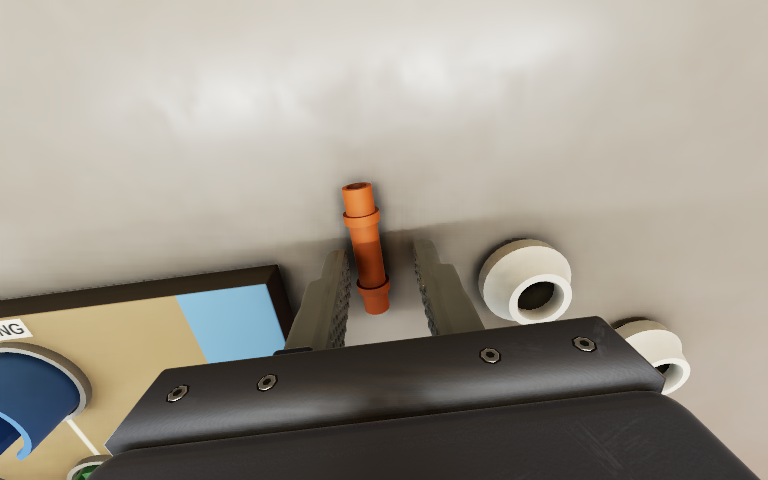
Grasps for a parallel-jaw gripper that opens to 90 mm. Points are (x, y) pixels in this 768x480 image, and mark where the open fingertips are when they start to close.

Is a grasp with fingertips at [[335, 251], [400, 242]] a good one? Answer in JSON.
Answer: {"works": true}

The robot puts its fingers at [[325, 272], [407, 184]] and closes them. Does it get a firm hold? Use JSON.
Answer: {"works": true}

